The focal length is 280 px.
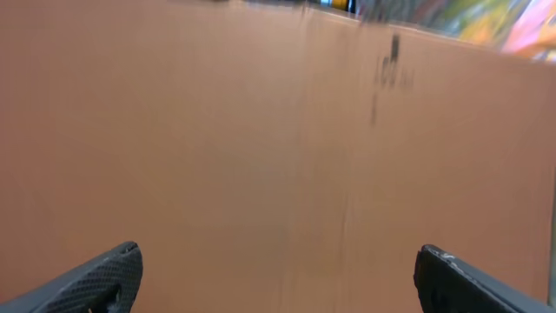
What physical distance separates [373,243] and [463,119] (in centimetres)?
24.4

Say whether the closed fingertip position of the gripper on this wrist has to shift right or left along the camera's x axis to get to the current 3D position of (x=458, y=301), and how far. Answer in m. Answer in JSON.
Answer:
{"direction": "right", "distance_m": 0.048}

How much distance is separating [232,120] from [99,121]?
5.89 inches

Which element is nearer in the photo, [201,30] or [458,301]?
[458,301]

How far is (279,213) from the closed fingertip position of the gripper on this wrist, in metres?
0.281

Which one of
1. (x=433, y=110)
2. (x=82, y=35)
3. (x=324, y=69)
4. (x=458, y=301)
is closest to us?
(x=458, y=301)

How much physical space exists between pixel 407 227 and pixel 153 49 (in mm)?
429

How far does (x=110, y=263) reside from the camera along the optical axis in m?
0.078

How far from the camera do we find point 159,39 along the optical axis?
33.0 centimetres

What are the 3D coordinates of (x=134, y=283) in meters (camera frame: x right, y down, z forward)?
(-0.047, 0.041, 0.090)

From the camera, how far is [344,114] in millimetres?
393

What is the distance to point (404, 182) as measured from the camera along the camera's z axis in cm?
42.5

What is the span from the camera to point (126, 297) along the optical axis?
0.086 metres

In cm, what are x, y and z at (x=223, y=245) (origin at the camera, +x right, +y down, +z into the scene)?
(-7.1, 11.1, 35.6)

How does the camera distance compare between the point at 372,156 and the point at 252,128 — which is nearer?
the point at 252,128

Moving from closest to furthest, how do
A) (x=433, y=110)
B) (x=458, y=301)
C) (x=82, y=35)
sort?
(x=458, y=301)
(x=82, y=35)
(x=433, y=110)

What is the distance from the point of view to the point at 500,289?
0.065m

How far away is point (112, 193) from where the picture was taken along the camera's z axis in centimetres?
32.2

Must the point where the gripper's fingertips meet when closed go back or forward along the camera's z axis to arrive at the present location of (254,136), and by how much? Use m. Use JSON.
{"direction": "forward", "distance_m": 0.267}

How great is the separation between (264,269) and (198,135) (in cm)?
19.2

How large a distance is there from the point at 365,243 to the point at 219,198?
0.726 feet

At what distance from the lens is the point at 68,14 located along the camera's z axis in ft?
1.004

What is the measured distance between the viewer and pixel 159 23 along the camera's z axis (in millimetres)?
329

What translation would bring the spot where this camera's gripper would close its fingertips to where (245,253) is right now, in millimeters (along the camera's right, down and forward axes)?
(-43, 90, 267)

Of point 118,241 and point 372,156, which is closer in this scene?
point 118,241

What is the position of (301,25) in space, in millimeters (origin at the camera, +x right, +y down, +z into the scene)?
(29, -174, 372)

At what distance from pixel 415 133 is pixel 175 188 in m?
0.349
